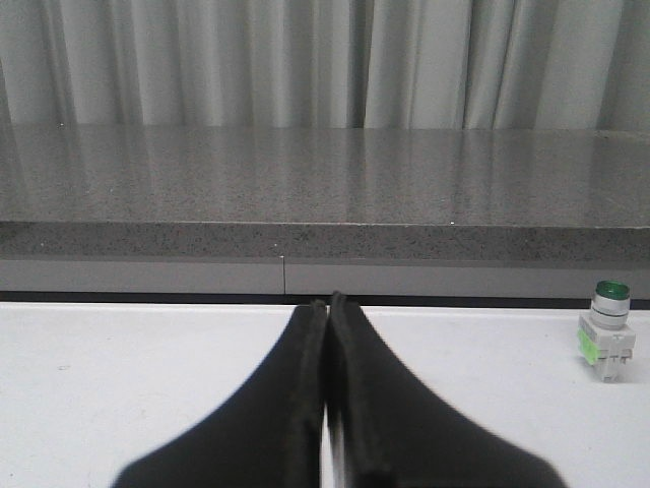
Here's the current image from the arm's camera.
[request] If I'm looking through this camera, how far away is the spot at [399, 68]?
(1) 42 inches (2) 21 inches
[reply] 1
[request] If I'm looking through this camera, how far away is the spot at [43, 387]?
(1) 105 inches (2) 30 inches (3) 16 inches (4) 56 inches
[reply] 3
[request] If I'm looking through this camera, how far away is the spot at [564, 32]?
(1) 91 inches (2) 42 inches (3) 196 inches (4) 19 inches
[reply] 2
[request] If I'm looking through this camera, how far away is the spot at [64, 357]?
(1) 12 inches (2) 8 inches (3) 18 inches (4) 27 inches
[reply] 3
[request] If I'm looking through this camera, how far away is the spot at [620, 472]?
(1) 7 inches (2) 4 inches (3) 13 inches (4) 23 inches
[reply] 3
